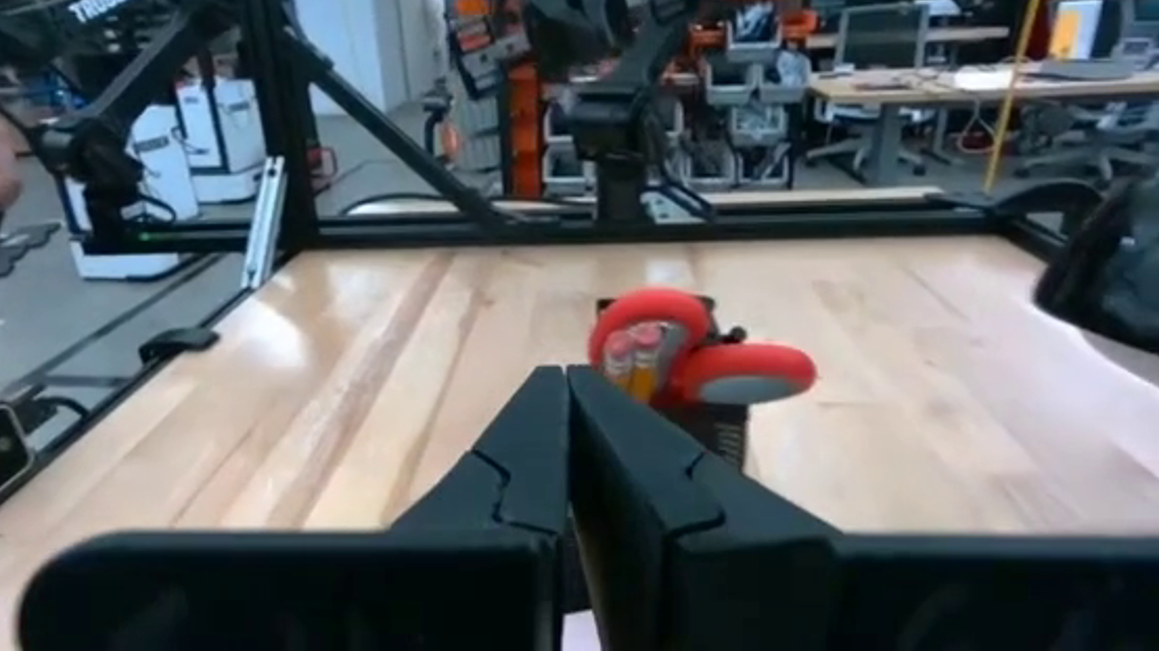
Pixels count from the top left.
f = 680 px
- How long would the scissors seen at (697, 367) be if I held it up to a ruler?
A) 4.8 inches
B) 2.4 inches
C) 1.2 inches
- B)
